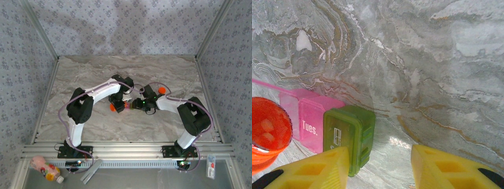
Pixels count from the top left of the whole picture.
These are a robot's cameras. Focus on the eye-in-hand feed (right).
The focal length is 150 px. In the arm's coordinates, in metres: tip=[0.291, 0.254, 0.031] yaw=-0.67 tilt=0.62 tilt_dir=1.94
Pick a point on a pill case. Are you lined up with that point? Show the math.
Pill case: pixel (330, 126)
Going straight down, the gripper lands at: (391, 143)
Offset right in the image: about -0.030 m
Offset up in the image: about 0.015 m
Image right, in the arm's axes = (cos(yaw), sin(yaw)) = (cos(-0.67), sin(-0.67)) = (0.784, -0.621)
Image up, in the arm's axes = (-sin(yaw), cos(yaw)) = (0.621, 0.784)
Move = offset right * image right + offset up * image up = -0.030 * (0.784, -0.621) + 0.015 * (0.621, 0.784) = (-0.014, 0.030) m
New position = tip + move = (0.291, 0.254) + (-0.014, 0.030) = (0.277, 0.284) m
Distance to move = sqrt((-0.014)^2 + 0.030^2) = 0.033 m
Lined up (within 0.02 m)? 0.033 >= 0.02, so no
